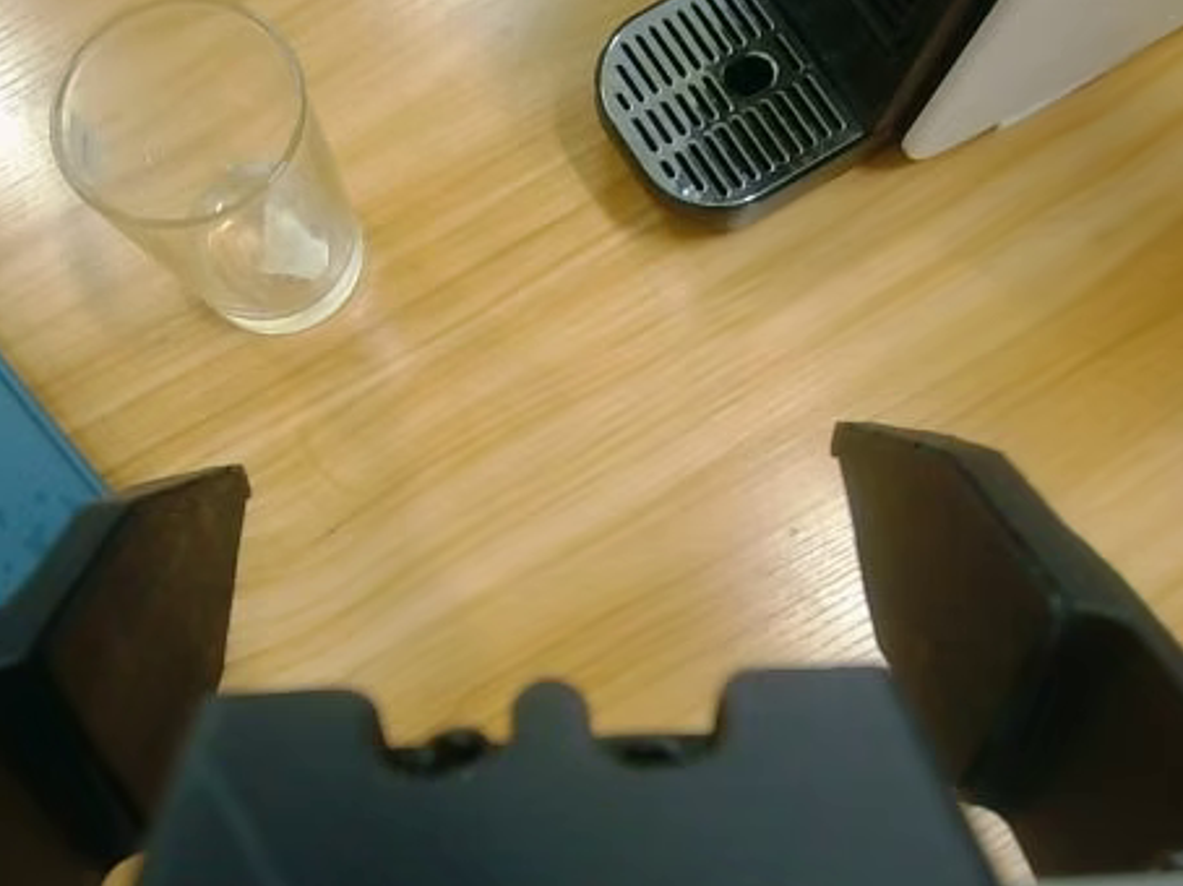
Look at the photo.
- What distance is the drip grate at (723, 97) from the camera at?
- approximately 10.6 inches
